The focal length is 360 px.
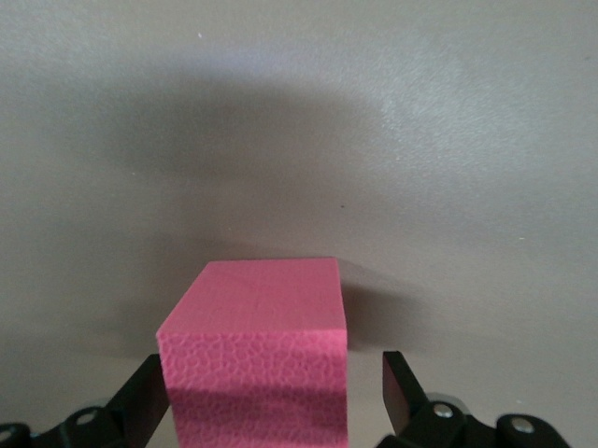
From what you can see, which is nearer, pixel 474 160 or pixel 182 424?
pixel 182 424

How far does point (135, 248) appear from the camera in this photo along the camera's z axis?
0.542 feet

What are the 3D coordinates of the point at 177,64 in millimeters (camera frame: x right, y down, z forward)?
(-49, -64, 143)

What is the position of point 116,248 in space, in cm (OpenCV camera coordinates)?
(-8.5, 1.1, 16.5)

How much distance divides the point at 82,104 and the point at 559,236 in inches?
8.26

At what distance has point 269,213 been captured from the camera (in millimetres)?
158

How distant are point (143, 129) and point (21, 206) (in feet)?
0.23

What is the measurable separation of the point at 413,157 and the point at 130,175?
12.1cm

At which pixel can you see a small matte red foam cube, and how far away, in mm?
[254, 355], 111 mm

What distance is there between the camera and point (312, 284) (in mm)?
138

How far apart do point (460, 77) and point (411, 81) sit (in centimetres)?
1.9

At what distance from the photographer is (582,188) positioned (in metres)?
0.15

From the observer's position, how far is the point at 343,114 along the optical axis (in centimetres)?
14.5

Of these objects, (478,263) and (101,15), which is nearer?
(101,15)

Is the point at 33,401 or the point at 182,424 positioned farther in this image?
the point at 33,401

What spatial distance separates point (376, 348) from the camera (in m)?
0.17

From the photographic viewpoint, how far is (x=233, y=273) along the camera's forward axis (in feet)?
0.50

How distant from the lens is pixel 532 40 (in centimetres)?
13.5
